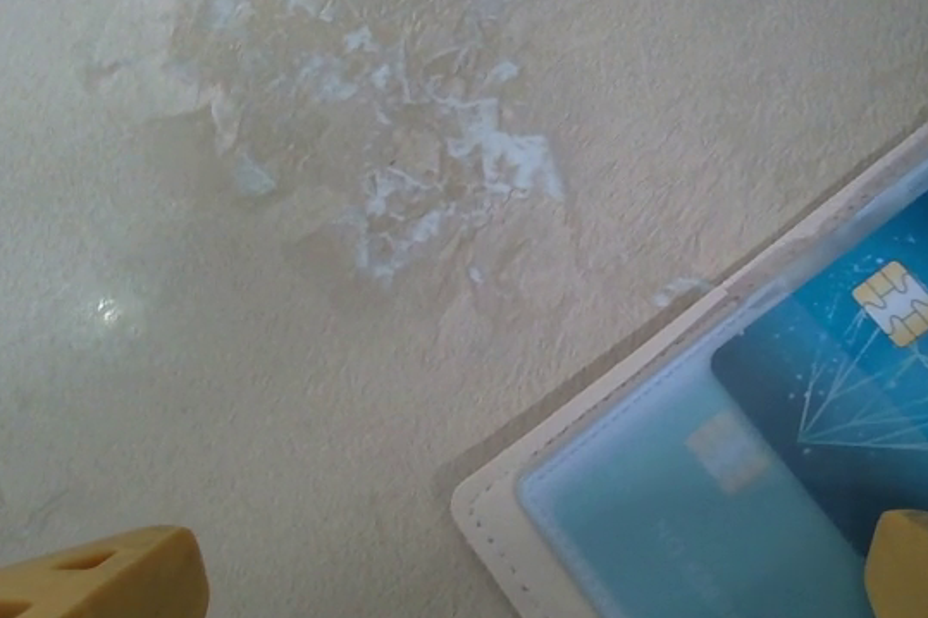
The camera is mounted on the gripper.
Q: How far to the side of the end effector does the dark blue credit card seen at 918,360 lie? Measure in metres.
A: right: 0.059 metres
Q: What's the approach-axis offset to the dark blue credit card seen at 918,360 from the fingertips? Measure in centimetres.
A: 1.8 centimetres
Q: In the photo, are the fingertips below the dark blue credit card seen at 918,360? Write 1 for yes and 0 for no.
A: 1
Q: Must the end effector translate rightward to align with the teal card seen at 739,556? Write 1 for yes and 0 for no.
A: 1
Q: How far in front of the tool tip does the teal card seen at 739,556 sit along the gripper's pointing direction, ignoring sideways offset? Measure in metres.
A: 0.006 metres
